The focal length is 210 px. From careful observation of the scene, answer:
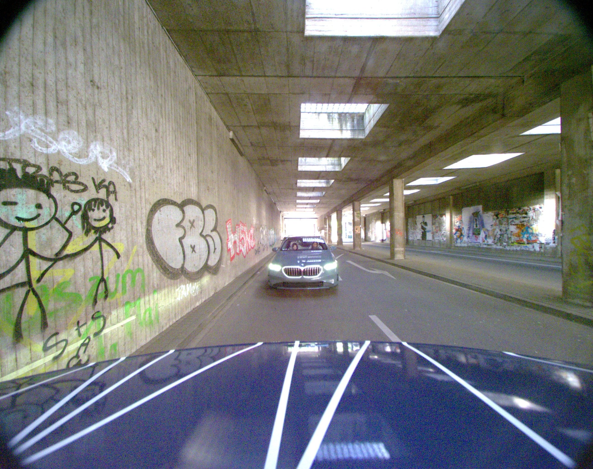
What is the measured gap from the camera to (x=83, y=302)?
207 cm

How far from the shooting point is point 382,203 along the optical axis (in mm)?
23519

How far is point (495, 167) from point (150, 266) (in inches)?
601

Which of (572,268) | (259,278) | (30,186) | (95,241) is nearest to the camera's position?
(30,186)

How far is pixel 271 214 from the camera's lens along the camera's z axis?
19.1 meters

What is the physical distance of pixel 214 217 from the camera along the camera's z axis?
216 inches

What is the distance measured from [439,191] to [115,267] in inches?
817

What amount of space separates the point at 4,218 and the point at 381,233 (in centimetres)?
3386

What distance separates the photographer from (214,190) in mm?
5512

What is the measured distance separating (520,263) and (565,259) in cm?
902

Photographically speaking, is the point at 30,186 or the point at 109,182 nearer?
the point at 30,186

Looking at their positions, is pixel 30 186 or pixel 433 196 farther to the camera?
pixel 433 196

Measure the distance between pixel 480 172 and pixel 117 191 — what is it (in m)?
15.7

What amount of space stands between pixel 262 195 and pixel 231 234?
7.47 m

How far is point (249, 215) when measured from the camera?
32.4 ft

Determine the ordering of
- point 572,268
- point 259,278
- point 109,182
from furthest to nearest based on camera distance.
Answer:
point 259,278 → point 572,268 → point 109,182

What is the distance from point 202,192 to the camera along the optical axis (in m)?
4.77

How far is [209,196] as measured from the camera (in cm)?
519

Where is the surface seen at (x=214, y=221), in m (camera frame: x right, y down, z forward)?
(-2.19, -0.41, 5.49)

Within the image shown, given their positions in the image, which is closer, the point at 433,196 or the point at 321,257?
the point at 321,257

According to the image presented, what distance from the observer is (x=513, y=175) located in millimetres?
12520

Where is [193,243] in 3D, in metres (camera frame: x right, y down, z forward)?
(-2.20, 0.13, 4.40)

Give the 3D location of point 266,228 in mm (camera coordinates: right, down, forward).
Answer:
(-2275, -621, 15315)
